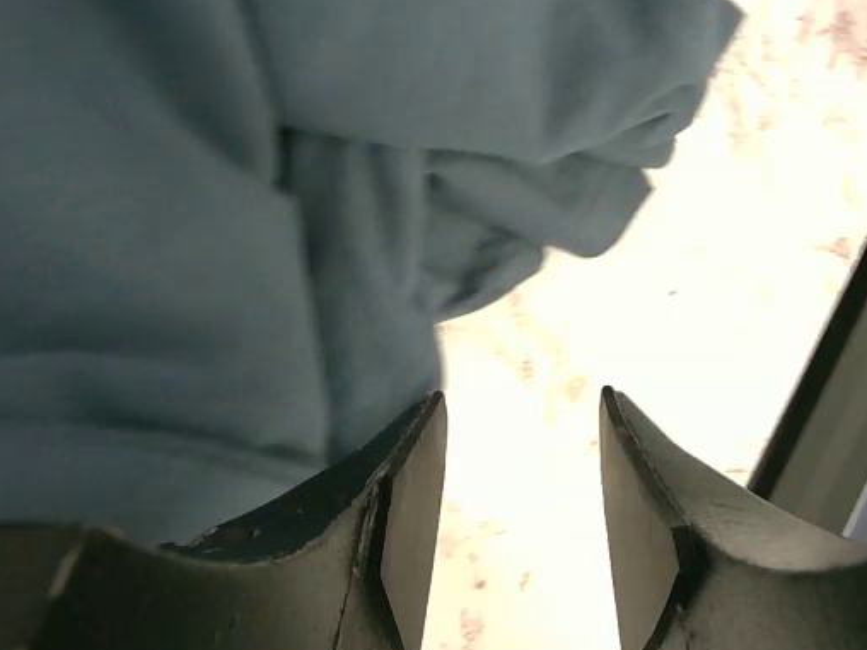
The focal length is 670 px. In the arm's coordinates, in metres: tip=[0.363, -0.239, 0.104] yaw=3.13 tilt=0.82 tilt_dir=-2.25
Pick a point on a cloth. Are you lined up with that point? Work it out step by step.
Cloth: pixel (273, 142)
Going straight down, the gripper lands at: (421, 350)
Error right in the picture ≈ -0.034 m
Error up in the picture ≈ 0.058 m
Picture right, in the arm's axes = (cos(yaw), sin(yaw)) = (cos(3.13), sin(3.13)) = (-1.000, 0.012)
Picture up, in the arm's axes = (-sin(yaw), cos(yaw)) = (-0.012, -1.000)
Move = error right * picture right + error up * picture up = -0.034 * (-1.000, 0.012) + 0.058 * (-0.012, -1.000) = (0.033, -0.058) m
Target = tip + move = (0.363, -0.239) + (0.033, -0.058) = (0.396, -0.297) m
Length of the move = sqrt(0.033^2 + (-0.058)^2) = 0.067 m
Lined up (within 0.02 m)? 0.067 >= 0.02, so no
